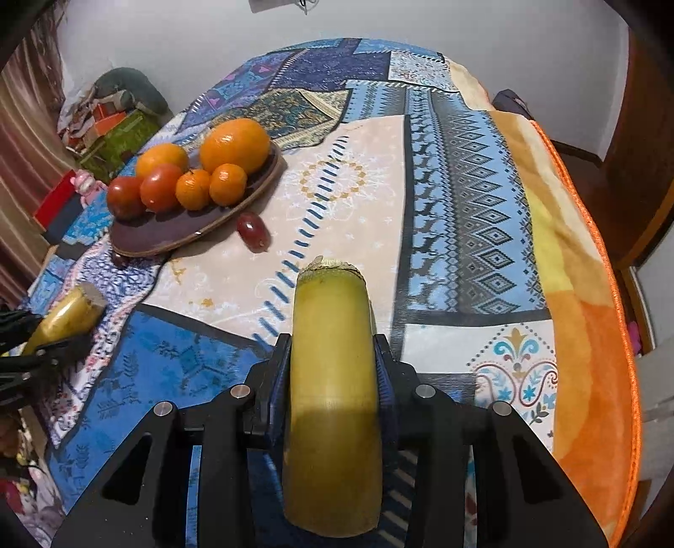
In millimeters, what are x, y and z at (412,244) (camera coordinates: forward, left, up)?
(148, -49, 21)

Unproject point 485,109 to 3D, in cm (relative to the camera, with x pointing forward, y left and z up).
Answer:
(33.3, -28.5, 30.9)

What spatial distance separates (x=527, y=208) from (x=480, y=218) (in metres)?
0.04

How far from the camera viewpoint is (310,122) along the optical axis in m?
0.31

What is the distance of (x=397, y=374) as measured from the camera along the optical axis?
0.283ft

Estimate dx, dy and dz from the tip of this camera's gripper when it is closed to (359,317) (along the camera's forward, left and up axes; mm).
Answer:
(-26, -11, 21)

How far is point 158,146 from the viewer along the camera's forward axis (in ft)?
0.72

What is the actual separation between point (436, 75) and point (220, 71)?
51.38 inches

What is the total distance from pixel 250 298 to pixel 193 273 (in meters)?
0.05

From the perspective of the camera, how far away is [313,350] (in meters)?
0.09

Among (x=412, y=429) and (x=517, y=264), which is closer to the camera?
(x=412, y=429)

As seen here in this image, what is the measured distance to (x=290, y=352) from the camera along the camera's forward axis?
0.10 metres

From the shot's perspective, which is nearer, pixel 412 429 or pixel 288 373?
pixel 412 429

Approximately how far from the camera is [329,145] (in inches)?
9.16

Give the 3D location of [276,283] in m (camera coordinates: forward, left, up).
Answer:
(0.151, 0.031, -0.002)

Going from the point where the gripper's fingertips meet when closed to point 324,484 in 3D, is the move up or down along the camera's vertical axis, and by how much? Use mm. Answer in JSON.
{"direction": "down", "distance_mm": 28}

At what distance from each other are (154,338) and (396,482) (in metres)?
0.15

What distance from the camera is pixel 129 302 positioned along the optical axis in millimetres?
154

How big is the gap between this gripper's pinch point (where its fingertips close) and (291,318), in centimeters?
2.8

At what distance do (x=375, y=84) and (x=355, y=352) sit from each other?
43.0cm

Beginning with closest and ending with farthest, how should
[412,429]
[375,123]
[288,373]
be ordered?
[412,429], [288,373], [375,123]

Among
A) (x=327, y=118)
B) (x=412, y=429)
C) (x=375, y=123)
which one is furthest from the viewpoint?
(x=327, y=118)

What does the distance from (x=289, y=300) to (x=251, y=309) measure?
0.02m

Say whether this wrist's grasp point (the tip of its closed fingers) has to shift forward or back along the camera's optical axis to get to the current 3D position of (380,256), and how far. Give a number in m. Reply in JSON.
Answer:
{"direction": "forward", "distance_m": 0.020}

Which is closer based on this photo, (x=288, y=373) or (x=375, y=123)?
(x=288, y=373)

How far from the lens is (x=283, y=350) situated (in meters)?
0.10

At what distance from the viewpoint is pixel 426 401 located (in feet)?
0.23
